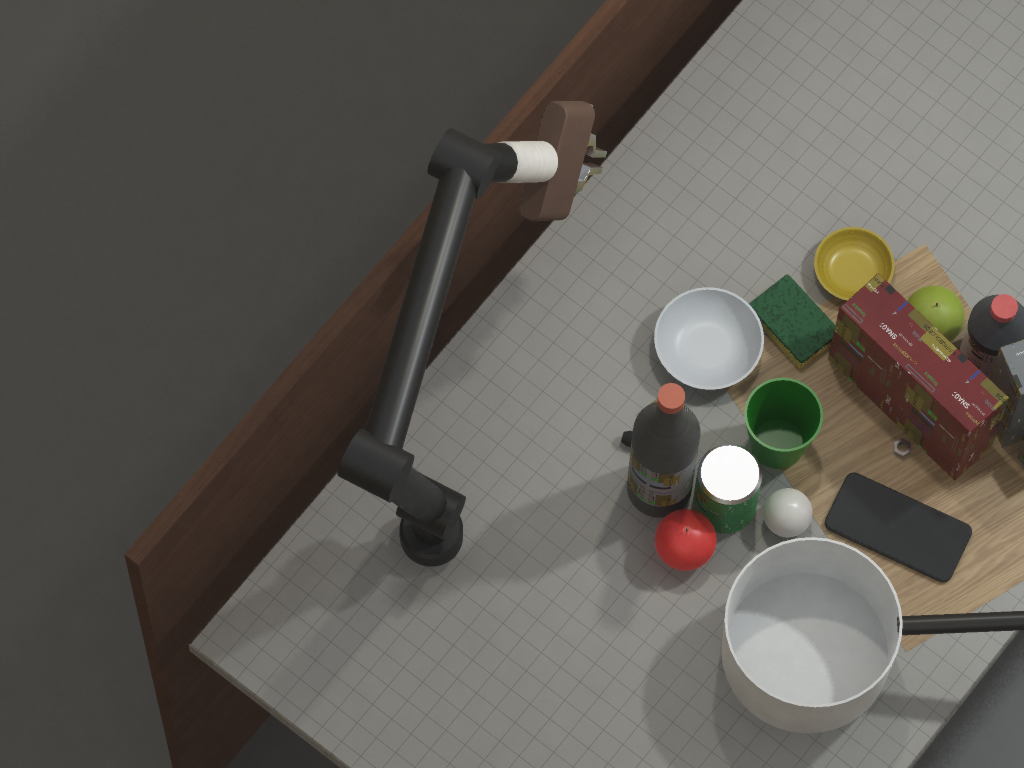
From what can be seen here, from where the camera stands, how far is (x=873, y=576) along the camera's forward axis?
16.010ft

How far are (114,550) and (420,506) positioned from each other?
3.913ft

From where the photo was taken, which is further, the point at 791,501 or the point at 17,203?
the point at 17,203

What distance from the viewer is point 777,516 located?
194.52 inches

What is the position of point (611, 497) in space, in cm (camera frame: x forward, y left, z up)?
(500.0, -11.6, -13.2)

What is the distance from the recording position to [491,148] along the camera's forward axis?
4605 millimetres

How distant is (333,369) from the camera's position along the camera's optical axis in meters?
4.903

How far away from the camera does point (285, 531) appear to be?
204.03 inches

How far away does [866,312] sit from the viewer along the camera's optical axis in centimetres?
491.0

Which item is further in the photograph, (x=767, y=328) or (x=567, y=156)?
(x=767, y=328)

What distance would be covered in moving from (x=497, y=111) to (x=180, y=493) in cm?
142.4

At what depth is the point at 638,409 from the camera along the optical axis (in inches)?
198.37

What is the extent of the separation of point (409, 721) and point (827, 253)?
756 millimetres

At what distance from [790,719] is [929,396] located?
1.308 feet

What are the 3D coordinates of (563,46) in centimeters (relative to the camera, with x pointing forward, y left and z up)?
(608.1, -7.3, 47.7)

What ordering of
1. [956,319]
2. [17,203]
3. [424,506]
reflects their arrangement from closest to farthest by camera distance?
[424,506] → [956,319] → [17,203]

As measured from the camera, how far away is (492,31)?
6.087 m
